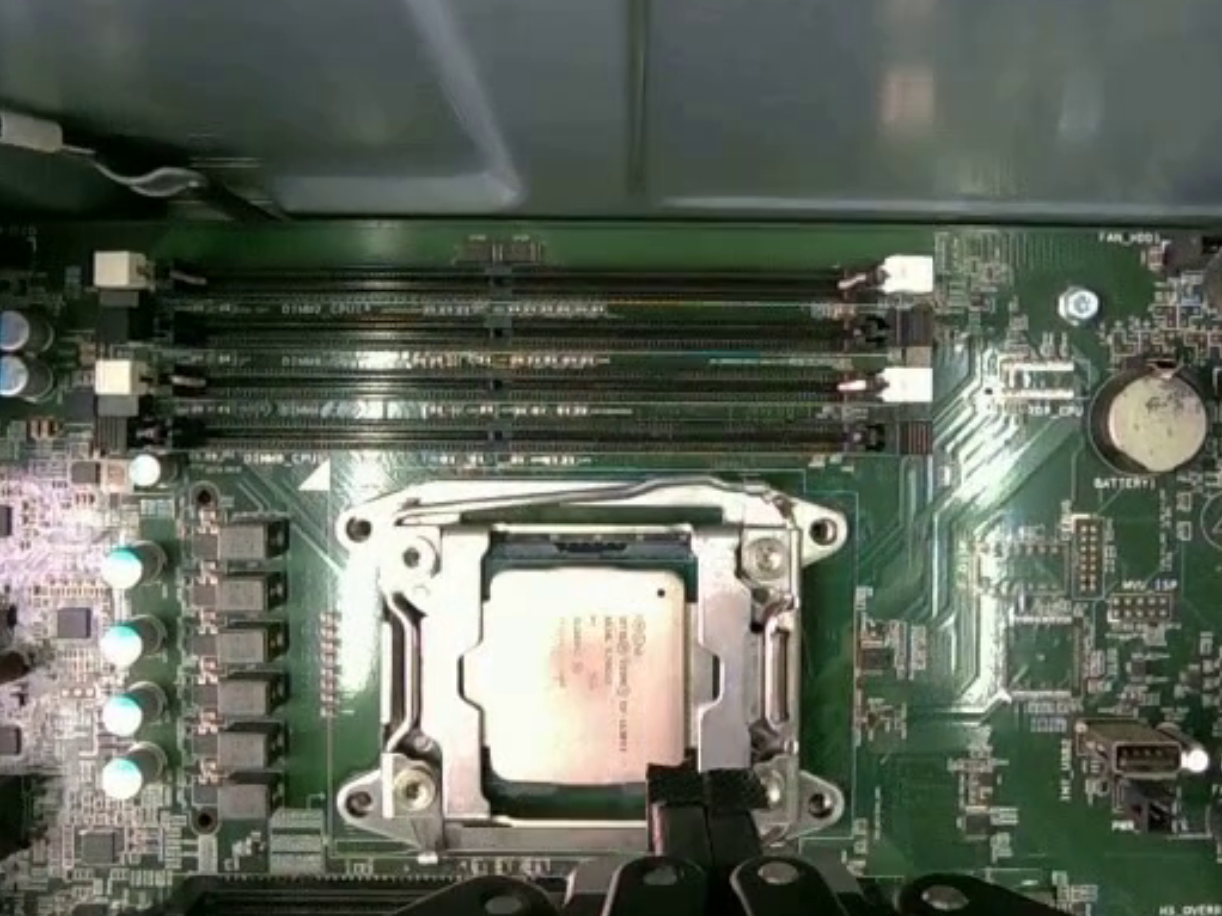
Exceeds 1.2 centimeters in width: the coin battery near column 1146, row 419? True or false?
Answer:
true
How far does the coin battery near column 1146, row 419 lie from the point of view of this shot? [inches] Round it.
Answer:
It's roughly 7 inches from the lens.
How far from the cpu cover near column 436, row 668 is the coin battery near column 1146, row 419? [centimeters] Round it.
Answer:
15 centimeters
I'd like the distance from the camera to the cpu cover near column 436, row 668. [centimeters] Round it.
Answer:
It's roughly 19 centimeters from the lens.
